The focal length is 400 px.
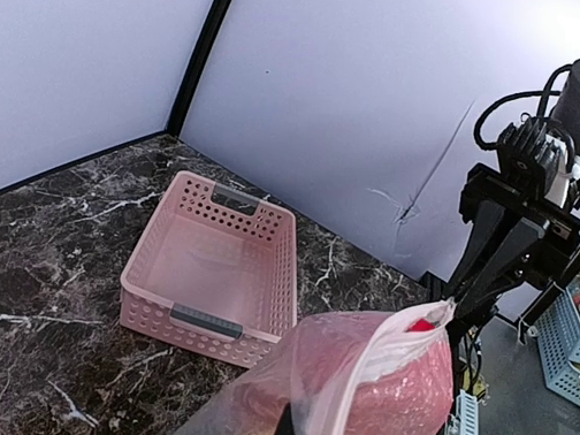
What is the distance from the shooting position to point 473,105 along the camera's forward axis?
0.730 metres

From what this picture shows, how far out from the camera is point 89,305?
17.30 inches

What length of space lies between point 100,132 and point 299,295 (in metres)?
0.498

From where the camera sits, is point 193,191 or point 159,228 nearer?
point 159,228

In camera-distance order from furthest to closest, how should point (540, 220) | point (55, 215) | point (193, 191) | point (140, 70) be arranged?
1. point (140, 70)
2. point (193, 191)
3. point (55, 215)
4. point (540, 220)

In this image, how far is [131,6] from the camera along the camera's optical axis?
1.943ft

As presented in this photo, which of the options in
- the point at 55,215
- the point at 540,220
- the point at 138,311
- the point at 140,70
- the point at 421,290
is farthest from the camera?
the point at 421,290

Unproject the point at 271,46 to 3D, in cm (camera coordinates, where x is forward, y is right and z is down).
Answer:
(83.0, -4.4, -38.3)

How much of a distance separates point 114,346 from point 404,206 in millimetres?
664

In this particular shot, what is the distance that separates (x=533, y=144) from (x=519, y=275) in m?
0.115

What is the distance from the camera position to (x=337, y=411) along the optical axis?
0.078 m

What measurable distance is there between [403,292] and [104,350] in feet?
1.922

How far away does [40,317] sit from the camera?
0.390 m

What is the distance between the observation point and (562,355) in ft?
2.233

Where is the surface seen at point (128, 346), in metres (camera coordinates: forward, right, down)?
(0.421, -0.190, 0.152)

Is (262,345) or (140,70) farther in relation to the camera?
(140,70)

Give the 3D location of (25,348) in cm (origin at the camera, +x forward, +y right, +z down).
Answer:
(34.9, -28.9, 14.4)

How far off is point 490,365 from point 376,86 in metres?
0.624

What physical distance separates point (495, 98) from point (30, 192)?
87.8 centimetres

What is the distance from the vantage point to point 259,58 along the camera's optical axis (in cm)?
84.8

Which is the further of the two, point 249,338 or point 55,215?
point 55,215

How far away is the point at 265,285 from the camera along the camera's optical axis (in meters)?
0.612

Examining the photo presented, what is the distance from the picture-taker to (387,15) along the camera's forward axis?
724mm
